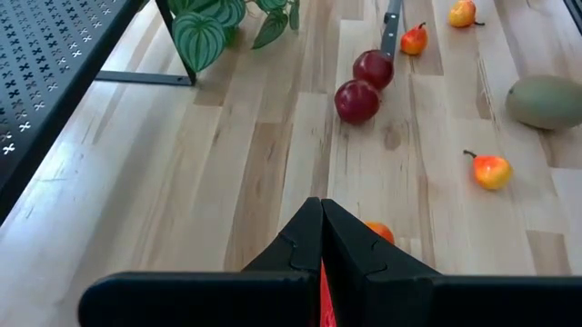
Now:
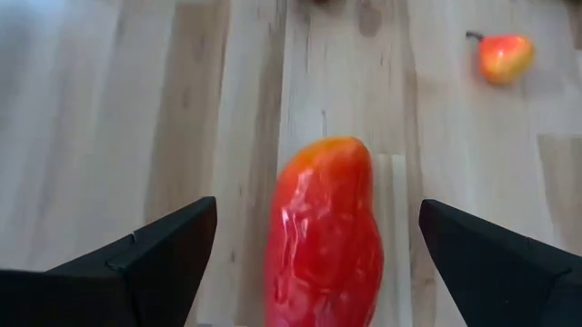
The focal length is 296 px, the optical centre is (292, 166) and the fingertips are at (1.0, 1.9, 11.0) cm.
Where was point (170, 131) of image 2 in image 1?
[246, 210]
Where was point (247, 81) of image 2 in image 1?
[303, 178]
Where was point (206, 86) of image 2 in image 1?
[274, 180]
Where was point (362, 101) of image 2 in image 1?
[387, 196]
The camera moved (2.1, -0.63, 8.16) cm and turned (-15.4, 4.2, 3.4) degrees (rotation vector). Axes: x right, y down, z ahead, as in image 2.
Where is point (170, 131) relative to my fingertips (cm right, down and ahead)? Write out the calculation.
Same point in image 1: (246, 210)
Lens distortion: small
Without the rotation = (246, 210) rotated by (15.4, -4.2, -3.4) degrees = (224, 133)
Disparity in x = 224 - 170 = 54 px
Pixels from centre = 224 - 292 = -68 px
Depth = (focal length × move right - pixels from centre × move ahead) / disparity = (296 × 2.1 - (-68) × 8.16) / 54 = (621.6 - (-554.88)) / 54 = 1176.48 / 54 = 21.8 cm
Right of the camera = (x - centre x) × depth / focal length = (170 - 292) × 21.8 / 296 = -9.0 cm
Down from the camera = (y - centre y) × depth / focal length = (131 - 166) × 21.8 / 296 = -2.6 cm
Offset = (right, down, depth) - fingertips = (-9.0, -2.6, 21.8) - (1.0, 1.9, 11.0) = (-10.0, -4.5, 10.8) cm
Would the fingertips close on that exact spot? no
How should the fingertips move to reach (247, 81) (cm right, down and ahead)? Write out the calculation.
Same point in image 1: (303, 178)
Lens distortion: small
Without the rotation = (303, 178) rotated by (15.4, -4.2, -3.4) degrees = (279, 97)
Disparity in x = 279 - 247 = 32 px
Pixels from centre = 279 - 292 = -13 px
Depth = (focal length × move right - pixels from centre × move ahead) / disparity = (296 × 2.1 - (-13) × 8.16) / 32 = (621.6 - (-106.08)) / 32 = 727.68 / 32 = 22.7 cm
Right of the camera = (x - centre x) × depth / focal length = (247 - 292) × 22.7 / 296 = -3.5 cm
Down from the camera = (y - centre y) × depth / focal length = (81 - 166) × 22.7 / 296 = -6.5 cm
Offset = (right, down, depth) - fingertips = (-3.5, -6.5, 22.7) - (1.0, 1.9, 11.0) = (-4.5, -8.4, 11.7) cm
Would the fingertips close on that exact spot? no
